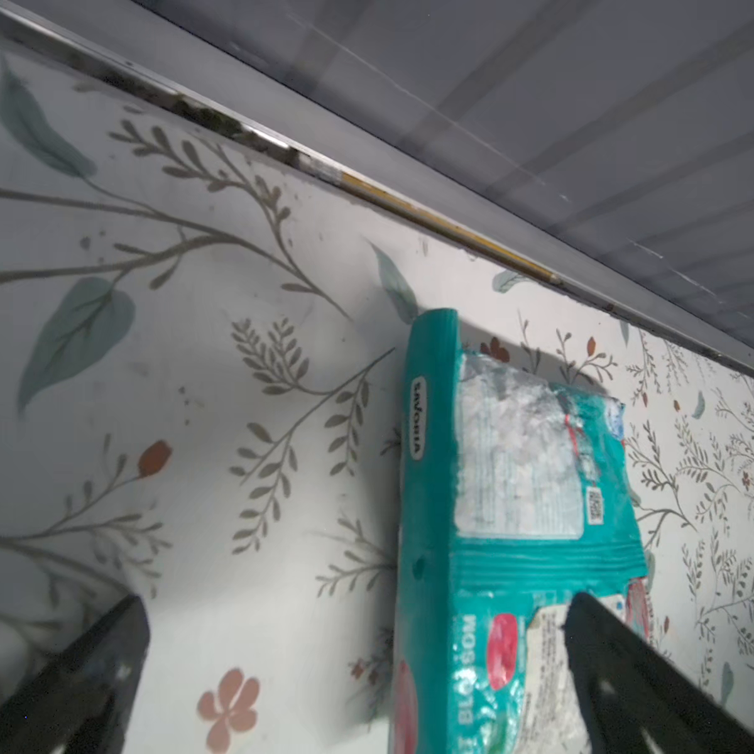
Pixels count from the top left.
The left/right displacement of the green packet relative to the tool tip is 5.2 cm right.
